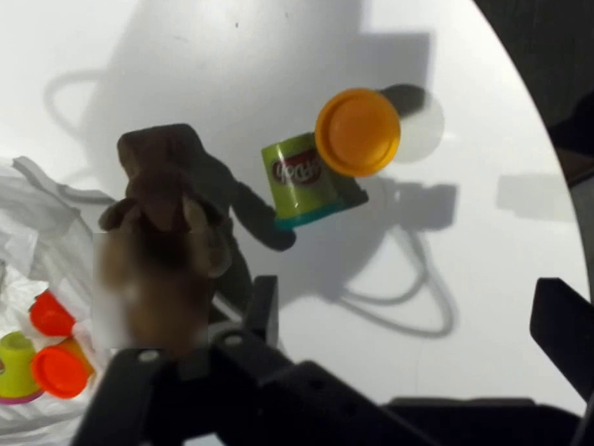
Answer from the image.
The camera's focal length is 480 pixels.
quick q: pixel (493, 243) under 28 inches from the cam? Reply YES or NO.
YES
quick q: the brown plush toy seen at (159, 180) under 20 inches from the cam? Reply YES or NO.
YES
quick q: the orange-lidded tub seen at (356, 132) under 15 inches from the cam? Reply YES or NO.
YES
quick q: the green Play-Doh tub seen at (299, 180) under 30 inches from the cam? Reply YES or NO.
YES
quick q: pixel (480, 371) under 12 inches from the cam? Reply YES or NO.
NO
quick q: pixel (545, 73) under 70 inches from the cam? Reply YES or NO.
YES
